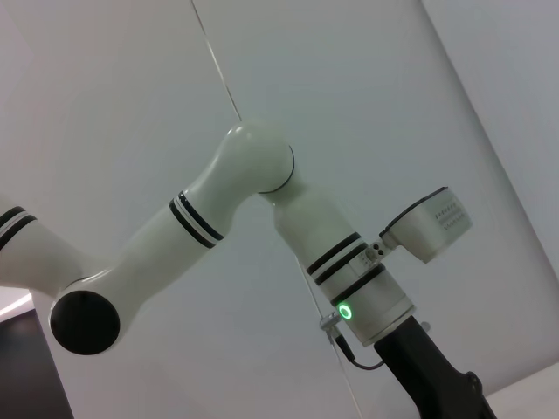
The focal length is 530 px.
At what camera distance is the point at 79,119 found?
892mm

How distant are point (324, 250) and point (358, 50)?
59.7 centimetres

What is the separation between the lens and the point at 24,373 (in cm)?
236.5

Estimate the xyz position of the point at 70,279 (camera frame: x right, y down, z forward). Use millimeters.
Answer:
(-198, 64, 491)

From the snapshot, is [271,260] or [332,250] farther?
[271,260]

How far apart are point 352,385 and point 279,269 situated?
221 millimetres

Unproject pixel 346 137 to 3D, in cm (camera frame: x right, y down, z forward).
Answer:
(11.0, -13.2, 95.3)

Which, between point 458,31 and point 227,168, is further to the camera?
point 458,31

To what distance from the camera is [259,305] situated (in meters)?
0.87

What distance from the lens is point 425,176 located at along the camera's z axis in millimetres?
958

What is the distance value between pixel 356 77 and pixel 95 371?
2.190 ft

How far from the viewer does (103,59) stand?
3.011 feet

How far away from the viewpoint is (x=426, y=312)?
2.976 feet

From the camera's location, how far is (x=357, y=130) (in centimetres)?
95.8

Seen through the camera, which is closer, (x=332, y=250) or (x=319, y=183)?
(x=332, y=250)

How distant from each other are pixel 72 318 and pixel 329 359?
498 mm

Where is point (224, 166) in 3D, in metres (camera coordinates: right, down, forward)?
(-0.056, -0.041, 0.491)

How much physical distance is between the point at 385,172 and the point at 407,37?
0.27 m

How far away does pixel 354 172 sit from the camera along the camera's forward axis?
0.94 metres

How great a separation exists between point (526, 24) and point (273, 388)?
682 millimetres

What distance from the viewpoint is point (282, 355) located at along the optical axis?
0.86m
